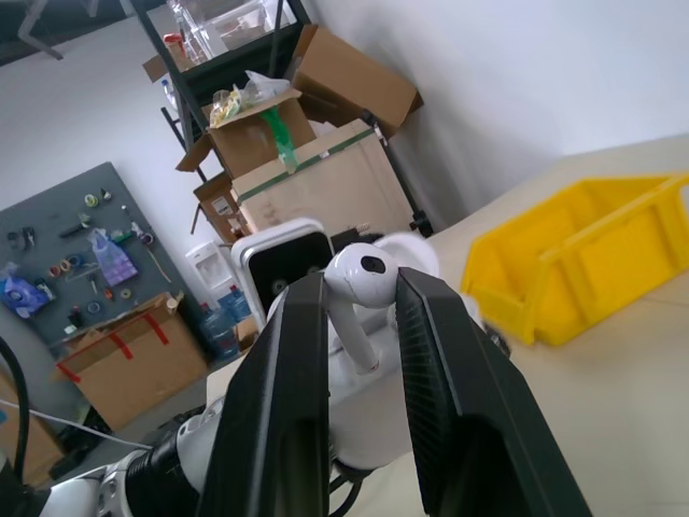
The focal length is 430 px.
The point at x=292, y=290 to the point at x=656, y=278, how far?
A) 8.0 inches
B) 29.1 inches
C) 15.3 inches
C
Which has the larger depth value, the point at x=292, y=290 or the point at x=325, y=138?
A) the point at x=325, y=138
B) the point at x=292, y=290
A
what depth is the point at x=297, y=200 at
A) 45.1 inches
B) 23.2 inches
A
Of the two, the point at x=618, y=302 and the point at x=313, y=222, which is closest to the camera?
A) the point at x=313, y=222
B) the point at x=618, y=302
A
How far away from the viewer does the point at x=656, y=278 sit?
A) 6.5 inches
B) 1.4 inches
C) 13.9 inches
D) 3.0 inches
C
